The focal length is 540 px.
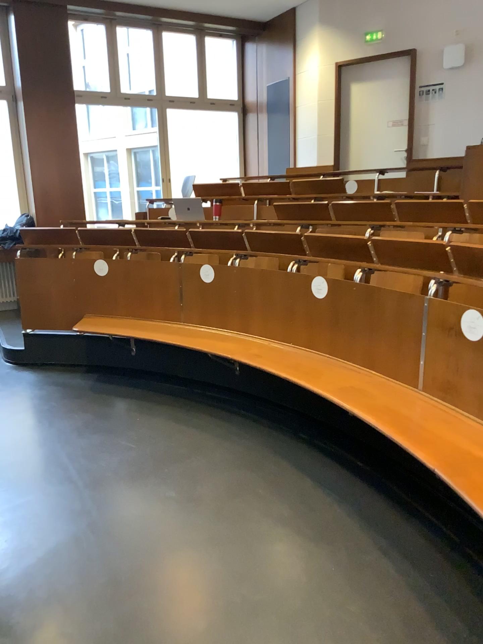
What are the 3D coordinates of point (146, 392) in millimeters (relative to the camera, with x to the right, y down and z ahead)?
(-736, 603, 4168)

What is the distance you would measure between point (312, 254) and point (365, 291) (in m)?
0.63

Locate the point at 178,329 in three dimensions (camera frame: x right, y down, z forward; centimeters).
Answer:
(-47, 11, 408)

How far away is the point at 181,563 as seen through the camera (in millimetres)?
2238

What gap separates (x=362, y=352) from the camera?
312cm

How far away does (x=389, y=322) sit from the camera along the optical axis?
290 cm

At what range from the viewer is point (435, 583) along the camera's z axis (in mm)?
2078

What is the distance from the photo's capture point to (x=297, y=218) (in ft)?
15.0

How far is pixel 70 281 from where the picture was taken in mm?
4703

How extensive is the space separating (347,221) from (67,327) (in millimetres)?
2630

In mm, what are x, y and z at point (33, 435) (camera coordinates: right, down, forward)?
(-1344, 778, 3465)

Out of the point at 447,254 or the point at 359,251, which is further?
the point at 359,251

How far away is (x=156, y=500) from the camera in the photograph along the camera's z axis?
2693mm

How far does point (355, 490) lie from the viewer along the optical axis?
8.96ft

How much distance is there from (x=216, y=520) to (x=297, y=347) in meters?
1.37

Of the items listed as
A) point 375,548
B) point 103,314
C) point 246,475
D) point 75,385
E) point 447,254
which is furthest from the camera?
point 103,314

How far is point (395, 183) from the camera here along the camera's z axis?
16.0ft

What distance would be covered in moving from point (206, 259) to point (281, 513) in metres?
2.10

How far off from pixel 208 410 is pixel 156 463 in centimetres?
81

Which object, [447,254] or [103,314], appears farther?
[103,314]

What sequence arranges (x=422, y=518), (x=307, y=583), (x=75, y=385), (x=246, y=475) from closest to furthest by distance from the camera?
1. (x=307, y=583)
2. (x=422, y=518)
3. (x=246, y=475)
4. (x=75, y=385)

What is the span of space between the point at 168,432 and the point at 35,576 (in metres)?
1.37

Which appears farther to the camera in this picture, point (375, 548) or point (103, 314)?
point (103, 314)
